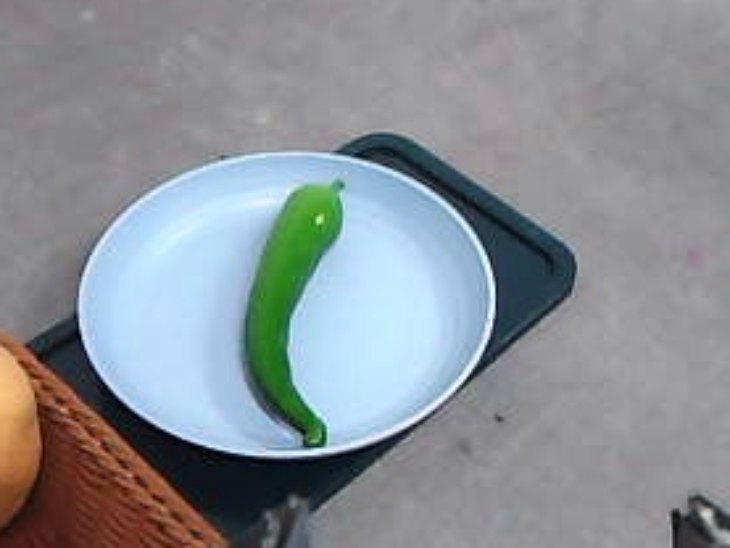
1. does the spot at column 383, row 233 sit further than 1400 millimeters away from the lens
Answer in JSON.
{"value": false}
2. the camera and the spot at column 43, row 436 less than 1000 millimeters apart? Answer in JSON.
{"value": true}
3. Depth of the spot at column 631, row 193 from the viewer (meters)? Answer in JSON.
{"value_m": 0.685}
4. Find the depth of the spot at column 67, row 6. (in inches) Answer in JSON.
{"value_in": 31.6}
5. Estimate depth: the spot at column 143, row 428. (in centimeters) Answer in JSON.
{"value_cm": 57.6}
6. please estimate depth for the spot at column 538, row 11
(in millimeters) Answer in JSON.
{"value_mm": 804}
